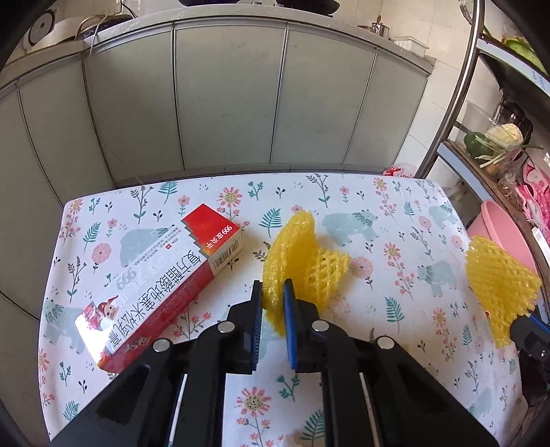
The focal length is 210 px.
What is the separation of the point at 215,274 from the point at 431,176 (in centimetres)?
116.4

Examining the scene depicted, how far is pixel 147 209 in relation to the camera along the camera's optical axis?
6.70 inches

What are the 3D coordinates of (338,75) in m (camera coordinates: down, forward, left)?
(-0.645, 0.656, -0.263)

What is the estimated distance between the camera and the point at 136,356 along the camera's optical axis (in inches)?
3.87

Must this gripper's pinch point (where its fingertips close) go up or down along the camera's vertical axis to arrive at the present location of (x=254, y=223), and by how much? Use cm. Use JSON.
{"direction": "up", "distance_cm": 4.4}

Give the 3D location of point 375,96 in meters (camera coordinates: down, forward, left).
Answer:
(-0.634, 0.743, -0.472)

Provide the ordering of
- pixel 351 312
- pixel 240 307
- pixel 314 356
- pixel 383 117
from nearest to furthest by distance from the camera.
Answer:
pixel 314 356
pixel 240 307
pixel 351 312
pixel 383 117

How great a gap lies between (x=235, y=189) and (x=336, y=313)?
138 millimetres

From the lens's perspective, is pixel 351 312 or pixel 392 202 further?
pixel 392 202

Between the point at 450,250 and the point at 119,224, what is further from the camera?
the point at 450,250

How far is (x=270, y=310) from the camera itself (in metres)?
0.118

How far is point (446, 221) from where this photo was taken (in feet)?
0.727

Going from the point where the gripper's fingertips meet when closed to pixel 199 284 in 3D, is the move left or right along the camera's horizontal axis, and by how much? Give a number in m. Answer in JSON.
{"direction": "left", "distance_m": 0.049}

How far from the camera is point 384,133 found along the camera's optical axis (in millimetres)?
920

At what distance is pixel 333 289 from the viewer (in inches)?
5.53

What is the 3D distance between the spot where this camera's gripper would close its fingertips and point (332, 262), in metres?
0.049

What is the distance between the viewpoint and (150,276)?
11.5 centimetres

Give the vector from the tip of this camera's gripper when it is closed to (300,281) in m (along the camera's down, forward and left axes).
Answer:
(-0.003, 0.009, -0.018)

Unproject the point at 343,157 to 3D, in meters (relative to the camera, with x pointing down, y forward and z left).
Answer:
(-0.402, 1.016, -0.366)

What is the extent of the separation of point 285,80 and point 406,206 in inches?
27.88

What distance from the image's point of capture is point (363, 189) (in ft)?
0.722

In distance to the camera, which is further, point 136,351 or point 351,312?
point 351,312

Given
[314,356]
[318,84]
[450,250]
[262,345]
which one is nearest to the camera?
[314,356]

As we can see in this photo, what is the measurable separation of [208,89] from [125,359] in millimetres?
821

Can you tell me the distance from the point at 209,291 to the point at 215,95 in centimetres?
77.3

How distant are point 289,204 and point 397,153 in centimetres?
120.4

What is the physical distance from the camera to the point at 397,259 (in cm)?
17.7
